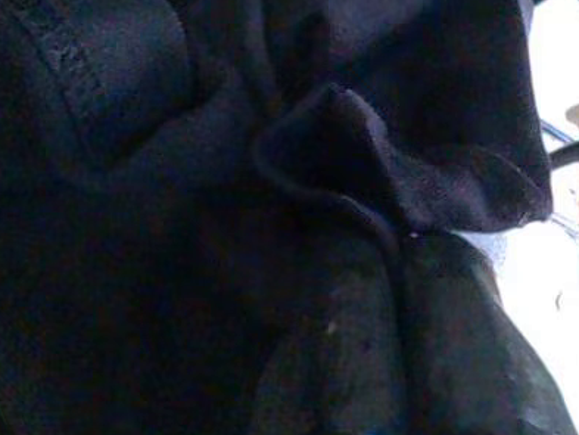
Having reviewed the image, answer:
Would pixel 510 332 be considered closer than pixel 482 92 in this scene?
Yes

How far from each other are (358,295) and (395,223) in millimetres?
16

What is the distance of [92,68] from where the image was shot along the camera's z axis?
0.088 m

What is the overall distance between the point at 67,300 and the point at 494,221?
0.230 ft

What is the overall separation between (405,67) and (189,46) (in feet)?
0.125

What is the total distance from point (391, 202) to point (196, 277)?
3.8 cm

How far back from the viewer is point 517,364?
6.1cm

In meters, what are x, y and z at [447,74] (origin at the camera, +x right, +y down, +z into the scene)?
(0.027, -0.025, 0.100)

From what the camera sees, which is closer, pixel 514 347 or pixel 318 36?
pixel 514 347

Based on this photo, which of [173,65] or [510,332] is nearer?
[510,332]

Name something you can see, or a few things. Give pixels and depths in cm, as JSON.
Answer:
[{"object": "black cloth", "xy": [342, 145], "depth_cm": 8.4}]

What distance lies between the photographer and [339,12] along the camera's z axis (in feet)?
0.307

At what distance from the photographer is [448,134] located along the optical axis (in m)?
0.098

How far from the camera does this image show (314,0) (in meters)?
0.094

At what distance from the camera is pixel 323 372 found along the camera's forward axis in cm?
6.0

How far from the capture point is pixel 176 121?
3.78 inches

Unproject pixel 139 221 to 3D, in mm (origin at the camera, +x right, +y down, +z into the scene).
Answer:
(-25, 1, 102)

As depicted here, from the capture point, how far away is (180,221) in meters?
0.102
